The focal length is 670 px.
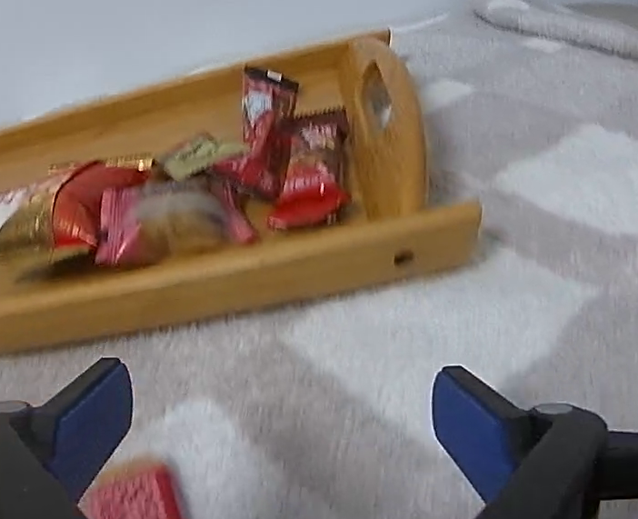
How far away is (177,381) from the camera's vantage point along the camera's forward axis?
252 millimetres

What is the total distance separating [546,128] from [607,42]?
0.451 ft

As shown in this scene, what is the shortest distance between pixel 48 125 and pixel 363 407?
369 millimetres

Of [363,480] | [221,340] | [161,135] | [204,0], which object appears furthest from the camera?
[204,0]

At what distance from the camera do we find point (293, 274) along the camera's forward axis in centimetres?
26.0

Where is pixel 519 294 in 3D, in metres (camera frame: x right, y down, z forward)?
(0.076, 0.014, 0.248)

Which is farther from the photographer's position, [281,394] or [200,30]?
[200,30]

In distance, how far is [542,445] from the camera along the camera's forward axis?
8.6cm

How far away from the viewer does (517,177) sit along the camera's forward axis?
31.3cm

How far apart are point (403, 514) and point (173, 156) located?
23.4 centimetres

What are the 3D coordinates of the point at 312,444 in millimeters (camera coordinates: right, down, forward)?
(-2, 61, 217)

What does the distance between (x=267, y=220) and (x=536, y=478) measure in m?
0.241

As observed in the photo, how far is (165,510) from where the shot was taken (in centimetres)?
19.7

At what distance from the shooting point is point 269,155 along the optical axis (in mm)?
330

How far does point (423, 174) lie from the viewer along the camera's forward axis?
0.275 meters

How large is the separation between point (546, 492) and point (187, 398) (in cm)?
18.8

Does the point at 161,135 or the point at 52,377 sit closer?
the point at 52,377

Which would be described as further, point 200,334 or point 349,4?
point 349,4

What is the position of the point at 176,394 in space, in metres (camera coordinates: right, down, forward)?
(-0.053, 0.051, 0.246)

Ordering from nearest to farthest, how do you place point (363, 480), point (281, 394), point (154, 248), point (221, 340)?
point (363, 480)
point (281, 394)
point (221, 340)
point (154, 248)

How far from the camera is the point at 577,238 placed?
26.6cm

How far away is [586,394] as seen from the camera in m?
0.204

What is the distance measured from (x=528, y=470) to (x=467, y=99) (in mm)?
350
